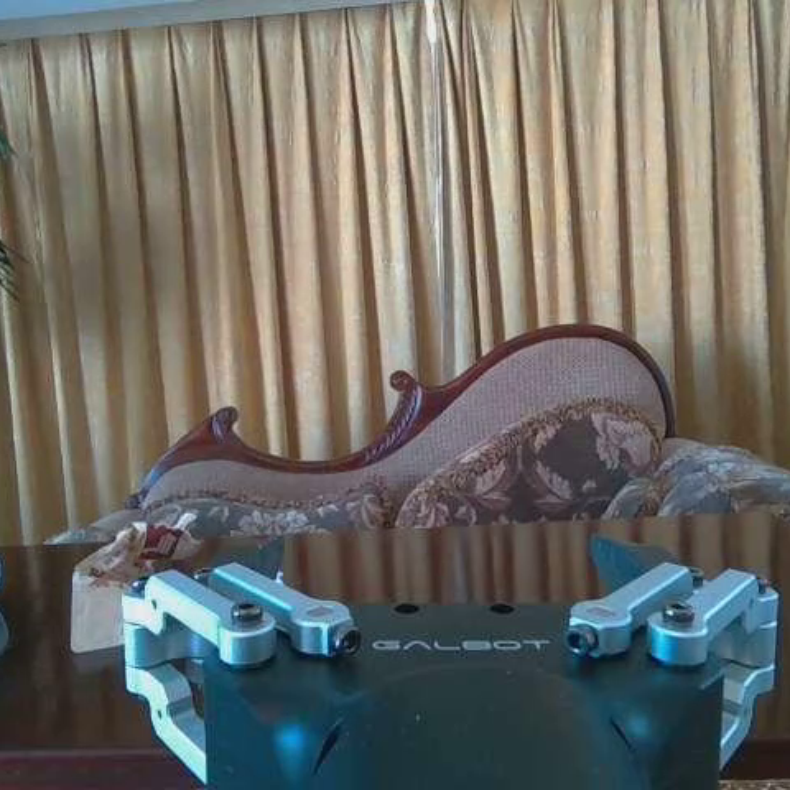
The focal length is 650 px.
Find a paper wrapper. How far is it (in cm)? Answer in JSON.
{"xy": [142, 550], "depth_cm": 60.6}
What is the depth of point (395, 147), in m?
2.46
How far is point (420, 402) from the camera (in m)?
2.02
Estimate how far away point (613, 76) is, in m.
2.44
